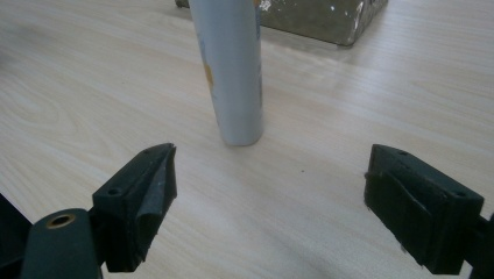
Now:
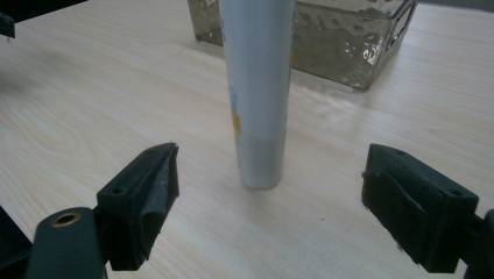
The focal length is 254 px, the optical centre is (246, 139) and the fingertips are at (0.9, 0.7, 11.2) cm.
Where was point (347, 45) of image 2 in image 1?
[329, 2]
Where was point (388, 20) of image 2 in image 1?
out of view
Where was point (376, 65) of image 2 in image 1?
[360, 20]
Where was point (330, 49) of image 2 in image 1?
[312, 7]
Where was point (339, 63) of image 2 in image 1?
[322, 21]
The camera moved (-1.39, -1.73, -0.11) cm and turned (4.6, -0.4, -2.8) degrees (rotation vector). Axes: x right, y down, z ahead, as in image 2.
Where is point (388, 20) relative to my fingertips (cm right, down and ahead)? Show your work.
In image 1: out of view, so can't triangulate
Depth by eye ≈ 21.3 cm
Right of the camera ≈ 12.0 cm
Down from the camera ≈ -10.1 cm
Offset = (right, down, depth) − fingertips = (12.0, -10.1, 21.3) − (0.9, 0.7, 11.2) = (11.1, -10.8, 10.1) cm
If I closed now, would that point be between the fingertips? no
